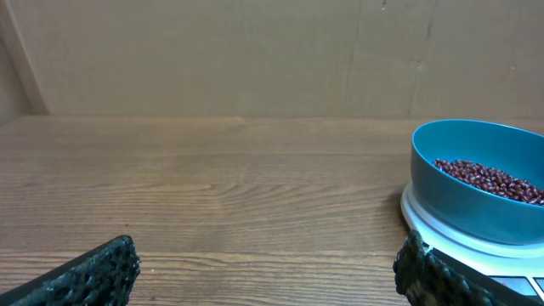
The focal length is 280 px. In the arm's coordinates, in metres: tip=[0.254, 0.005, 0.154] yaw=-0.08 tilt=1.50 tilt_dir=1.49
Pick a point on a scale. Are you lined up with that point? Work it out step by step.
Scale: at (511, 263)
Where the gripper would land if lowered vertically: below the image
Offset right in the image ≈ 0.230 m
Offset up in the image ≈ 0.109 m
Image right, in the arm's axes = (cos(yaw), sin(yaw)) = (cos(-0.08), sin(-0.08)) = (0.997, -0.080)
Image up, in the arm's axes = (-sin(yaw), cos(yaw)) = (0.080, 0.997)
Move = offset right · image right + offset up · image up = 0.230 · (0.997, -0.080) + 0.109 · (0.080, 0.997) = (0.238, 0.090) m
Goal = tip + move = (0.254, 0.005) + (0.238, 0.090) = (0.492, 0.095) m
Length of the move = √(0.238² + 0.090²) = 0.254 m
Lined up (within 0.02 m)? 0.254 ≥ 0.02, so no
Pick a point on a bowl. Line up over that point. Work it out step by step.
Bowl: at (501, 220)
Where the gripper would land if lowered vertically: below the image
Offset right in the image ≈ 0.196 m
Offset up in the image ≈ 0.108 m
Image right, in the arm's axes = (cos(yaw), sin(yaw)) = (cos(-0.08), sin(-0.08)) = (0.997, -0.080)
Image up, in the arm's axes = (-sin(yaw), cos(yaw)) = (0.080, 0.997)
Move = offset right · image right + offset up · image up = 0.196 · (0.997, -0.080) + 0.108 · (0.080, 0.997) = (0.204, 0.092) m
Goal = tip + move = (0.254, 0.005) + (0.204, 0.092) = (0.458, 0.097) m
Length of the move = √(0.204² + 0.092²) = 0.224 m
Lined up to begin with (within 0.02 m)? 0.224 ≥ 0.02, so no
